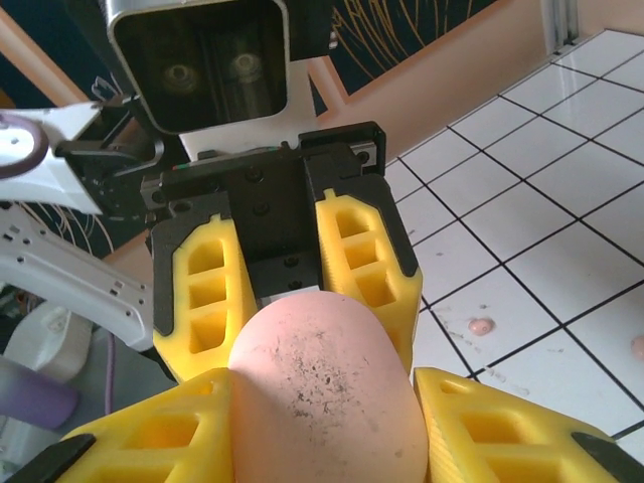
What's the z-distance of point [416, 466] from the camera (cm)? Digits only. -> 7.3
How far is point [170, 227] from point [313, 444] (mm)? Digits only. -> 81
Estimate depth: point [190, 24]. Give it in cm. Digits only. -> 9.2
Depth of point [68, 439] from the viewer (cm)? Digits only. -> 6.3
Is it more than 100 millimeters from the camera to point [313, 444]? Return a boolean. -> False
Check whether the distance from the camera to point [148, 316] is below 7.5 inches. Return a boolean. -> False
